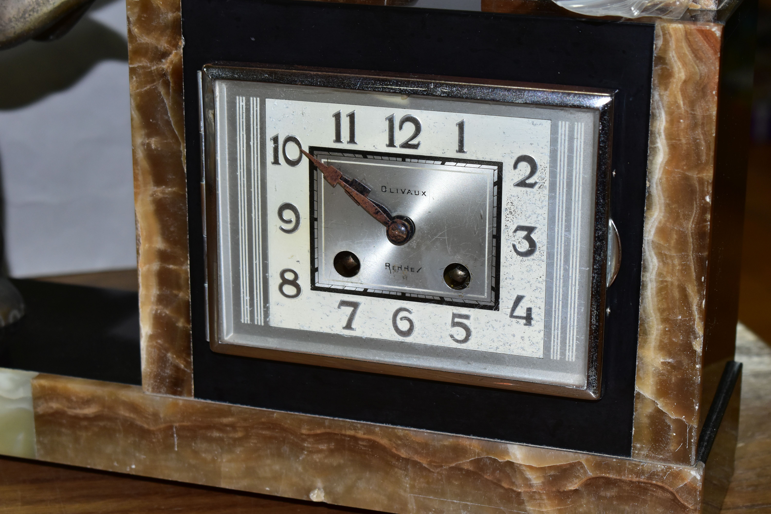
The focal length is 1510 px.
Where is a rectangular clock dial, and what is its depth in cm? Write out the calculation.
Location: (408, 226)
Edge pixels: (207, 186), (602, 266)
Span in pixels = √((602 − 207)² + (266 − 186)²) = 403 px
Actual span ≈ 14.5 cm
Distance = focal length × actual span / span in pixels = 1510 × 14.5 / 403 = 54.3 cm
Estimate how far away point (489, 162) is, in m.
0.530
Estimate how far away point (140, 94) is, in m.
0.567
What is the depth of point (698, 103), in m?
0.504
